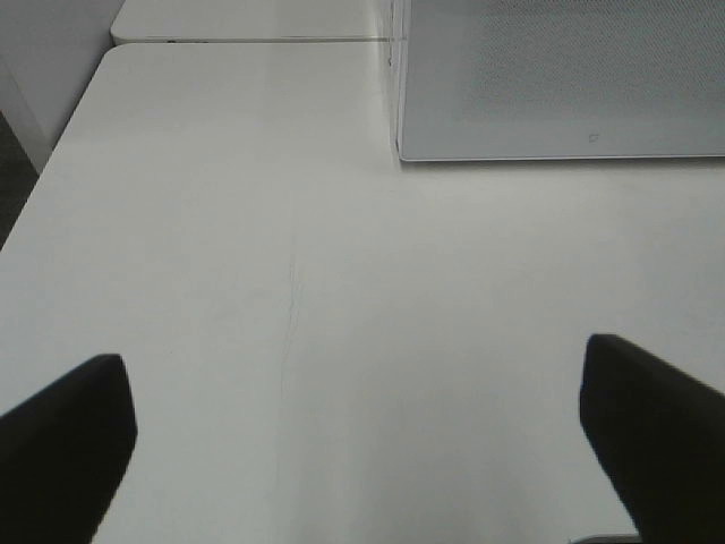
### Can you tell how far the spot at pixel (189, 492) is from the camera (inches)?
Around 13.7 in.

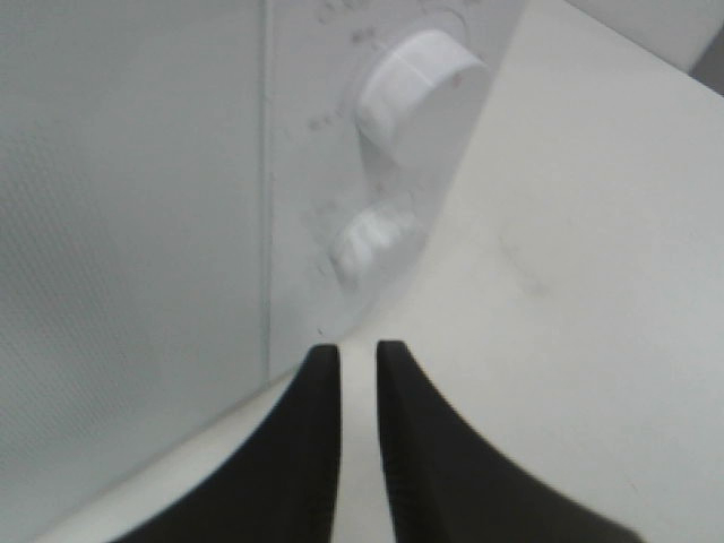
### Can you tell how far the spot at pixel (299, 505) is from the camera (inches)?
Around 2.6 in.

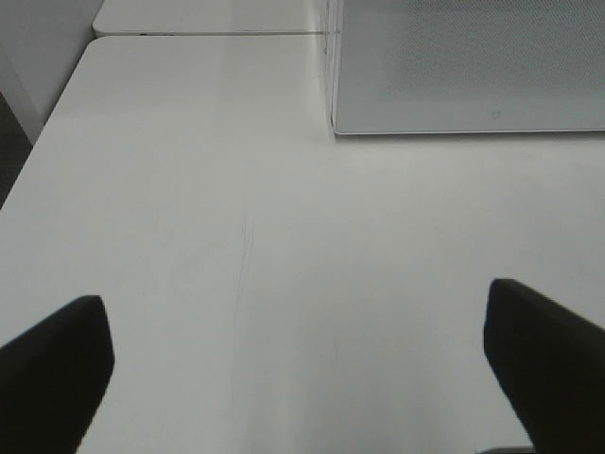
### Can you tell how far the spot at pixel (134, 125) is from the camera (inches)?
Around 22.5 in.

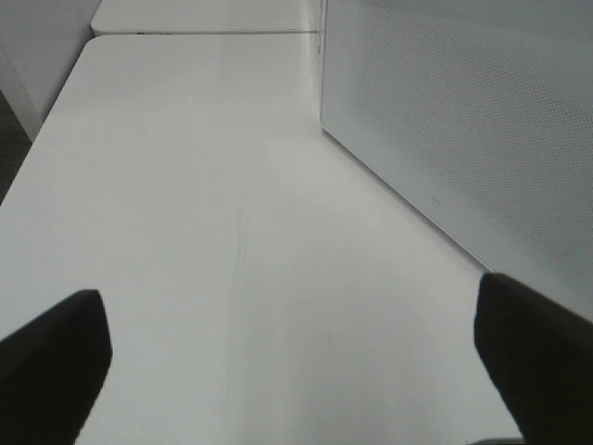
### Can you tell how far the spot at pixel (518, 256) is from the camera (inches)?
Around 14.9 in.

